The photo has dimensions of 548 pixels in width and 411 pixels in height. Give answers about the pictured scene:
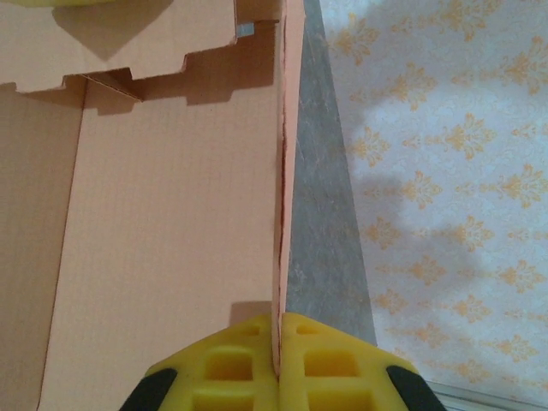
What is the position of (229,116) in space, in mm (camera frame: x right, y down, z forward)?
(-18, -32, 125)

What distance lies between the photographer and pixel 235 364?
72mm

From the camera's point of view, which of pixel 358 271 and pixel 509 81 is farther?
pixel 358 271

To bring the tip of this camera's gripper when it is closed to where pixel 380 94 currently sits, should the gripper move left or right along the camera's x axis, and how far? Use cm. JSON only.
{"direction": "right", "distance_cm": 13.4}

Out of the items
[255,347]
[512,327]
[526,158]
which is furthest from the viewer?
[512,327]

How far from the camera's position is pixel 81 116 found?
13.9 centimetres

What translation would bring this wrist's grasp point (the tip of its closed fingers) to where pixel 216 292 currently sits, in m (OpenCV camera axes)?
(-0.023, -0.003, 0.028)

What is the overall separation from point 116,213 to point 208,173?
0.042m

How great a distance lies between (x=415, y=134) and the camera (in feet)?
1.444

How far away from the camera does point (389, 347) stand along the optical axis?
64.2 cm

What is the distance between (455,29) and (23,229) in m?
0.434

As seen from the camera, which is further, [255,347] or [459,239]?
[459,239]

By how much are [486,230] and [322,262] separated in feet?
0.812

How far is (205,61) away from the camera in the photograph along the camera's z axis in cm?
12.7

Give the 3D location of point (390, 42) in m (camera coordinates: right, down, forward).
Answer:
(0.137, -0.194, 0.402)

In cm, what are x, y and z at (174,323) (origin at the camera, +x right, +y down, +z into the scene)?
(-3.8, 4.5, 12.3)

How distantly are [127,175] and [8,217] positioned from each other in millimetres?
42

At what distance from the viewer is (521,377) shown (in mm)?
550

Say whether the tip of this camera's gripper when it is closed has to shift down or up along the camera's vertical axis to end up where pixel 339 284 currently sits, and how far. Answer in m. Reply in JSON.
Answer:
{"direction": "down", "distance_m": 0.077}

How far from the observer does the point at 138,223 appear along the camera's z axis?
0.130 metres

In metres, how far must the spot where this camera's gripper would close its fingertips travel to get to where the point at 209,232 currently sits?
0.047

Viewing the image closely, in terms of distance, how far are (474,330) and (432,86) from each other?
403mm

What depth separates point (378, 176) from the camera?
490 mm

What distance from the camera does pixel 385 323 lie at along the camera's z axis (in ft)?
2.026

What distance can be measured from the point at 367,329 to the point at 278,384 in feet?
1.903

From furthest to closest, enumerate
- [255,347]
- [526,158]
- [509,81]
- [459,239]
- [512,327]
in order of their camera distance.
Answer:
[512,327], [459,239], [526,158], [509,81], [255,347]

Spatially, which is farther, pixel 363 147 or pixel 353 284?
pixel 353 284
